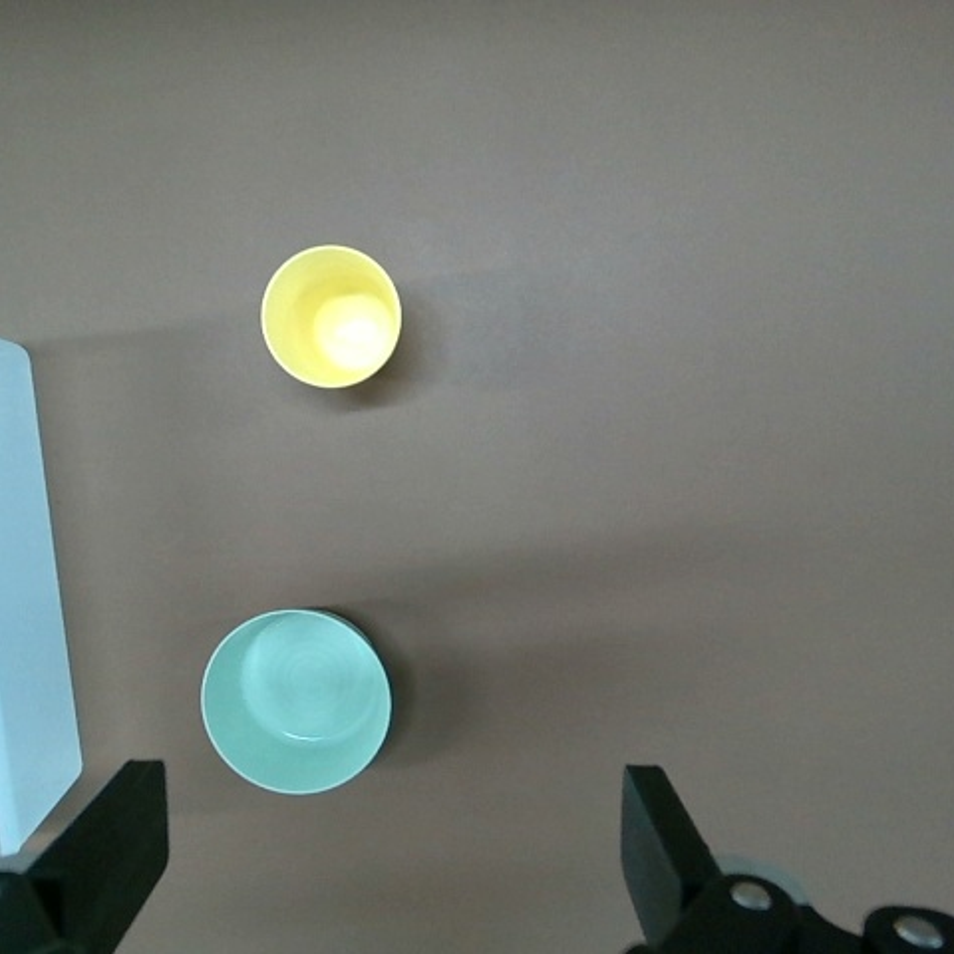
Q1. What's the length of the vector from the bowl at (x=299, y=702) to the cup at (x=332, y=315)?
1) 70.2 cm 2) 15.9 cm 3) 42.8 cm 4) 26.1 cm
A1. 4

Q2. Width of the bowl greater than 5.8 cm?
1) Yes 2) No
A2. 1

Q3. Need depth of the cup from the camera.
1) 48.0 cm 2) 73.2 cm 3) 20.7 cm 4) 31.5 cm
A3. 1

Q4. Tell me the distance from the viewpoint to the bowl.
1) 52.7 cm 2) 81.7 cm
A4. 1

